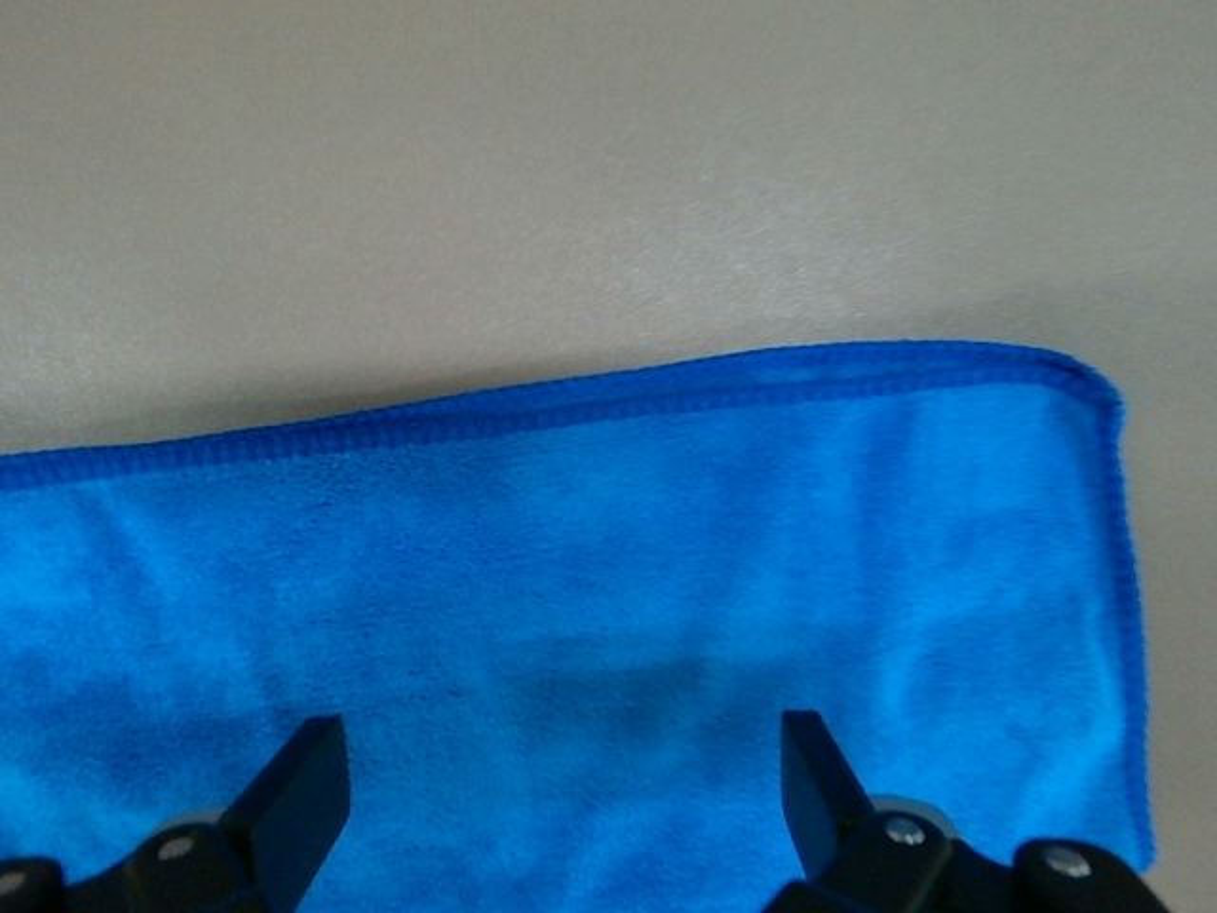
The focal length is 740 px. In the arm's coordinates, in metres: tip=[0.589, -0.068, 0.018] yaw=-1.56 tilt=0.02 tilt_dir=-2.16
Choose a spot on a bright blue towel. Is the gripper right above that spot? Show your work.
Bright blue towel: pixel (560, 594)
Where the gripper would land: (566, 706)
Error right in the image ≈ -0.001 m
Error up in the image ≈ 0.027 m
Image right, in the arm's axes = (cos(yaw), sin(yaw)) = (cos(-1.56), sin(-1.56)) = (0.011, -1.000)
Image up, in the arm's axes = (-sin(yaw), cos(yaw)) = (1.000, 0.011)
Move = error right × image right + error up × image up = -0.001 × (0.011, -1.000) + 0.027 × (1.000, 0.011) = (0.027, 0.001) m
New position = tip + move = (0.589, -0.068) + (0.027, 0.001) = (0.616, -0.067) m
Distance to move = √(0.027² + 0.001²) = 0.027 m
Lined up (within 0.02 m)? 0.027 ≥ 0.02, so no
